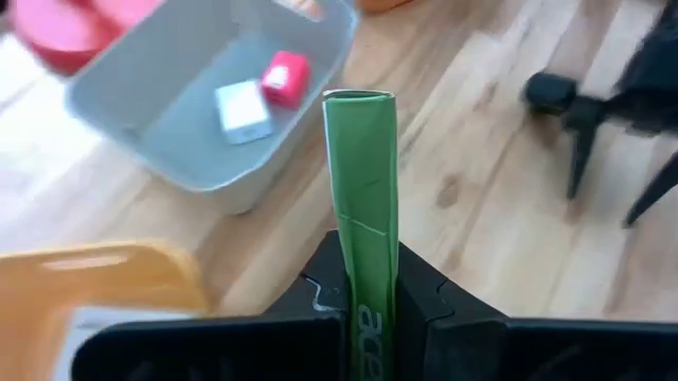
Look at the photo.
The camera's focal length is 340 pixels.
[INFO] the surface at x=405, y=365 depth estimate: 66 mm.
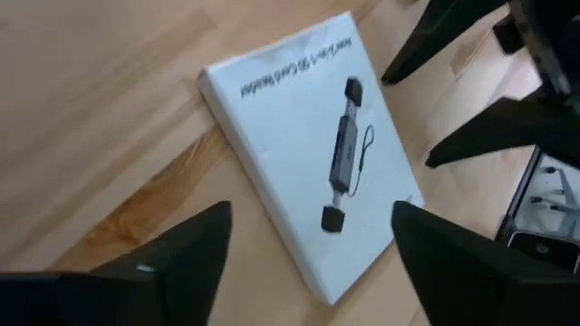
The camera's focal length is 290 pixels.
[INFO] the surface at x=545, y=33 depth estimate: 136 mm.
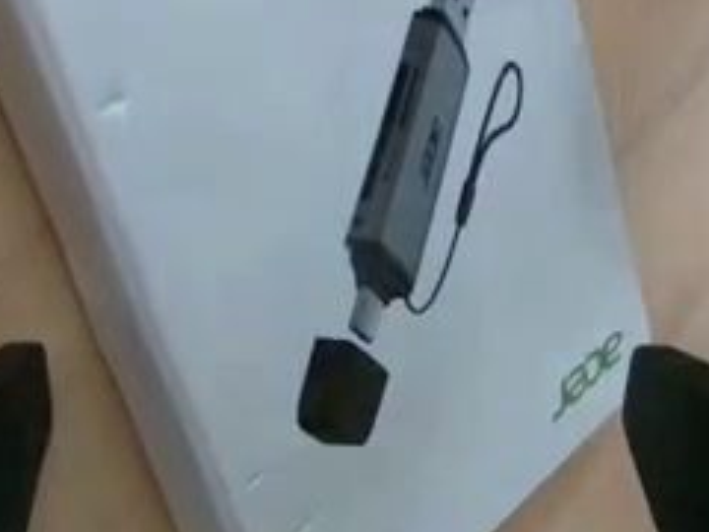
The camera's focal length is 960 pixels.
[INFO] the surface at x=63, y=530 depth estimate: 114 mm.
